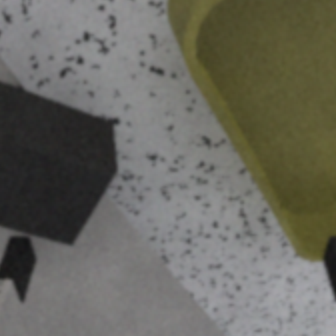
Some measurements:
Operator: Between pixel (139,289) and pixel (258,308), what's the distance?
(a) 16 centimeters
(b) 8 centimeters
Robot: b
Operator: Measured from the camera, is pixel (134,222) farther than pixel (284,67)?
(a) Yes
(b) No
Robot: a
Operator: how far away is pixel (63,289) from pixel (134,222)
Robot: 6 centimeters.
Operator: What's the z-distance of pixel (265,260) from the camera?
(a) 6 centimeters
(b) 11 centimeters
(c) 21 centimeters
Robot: c
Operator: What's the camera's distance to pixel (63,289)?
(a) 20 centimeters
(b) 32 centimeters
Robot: a
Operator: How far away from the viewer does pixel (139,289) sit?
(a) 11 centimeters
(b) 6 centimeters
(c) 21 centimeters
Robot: c
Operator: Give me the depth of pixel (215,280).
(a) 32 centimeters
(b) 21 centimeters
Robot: b
